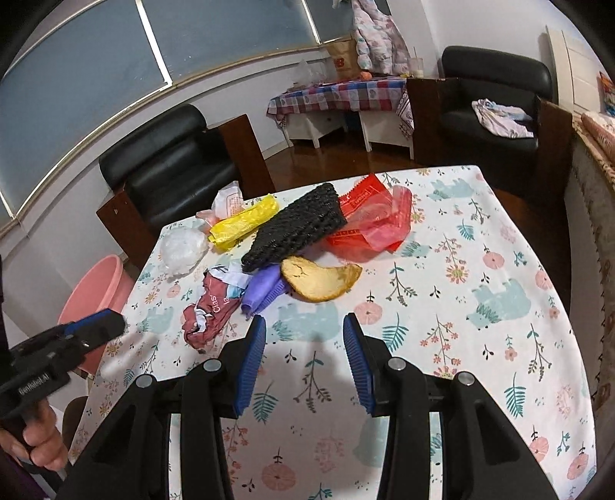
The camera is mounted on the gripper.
How far off is point (444,367) from whoever took this picture?
127 millimeters from the camera.
How far off is the dark red crumpled wrapper at (210,308) from whoever took this picture?
182 millimeters from the camera.
How far off is the yellow bag at (244,223) from whoever took this picture?
274 millimeters from the camera.
How far off is the floral tablecloth at (481,308) from whoever took this picture?
144 millimeters from the camera.
How far off is the checked cloth at (338,96) from whoever took this picture?
1295 millimeters from the camera.
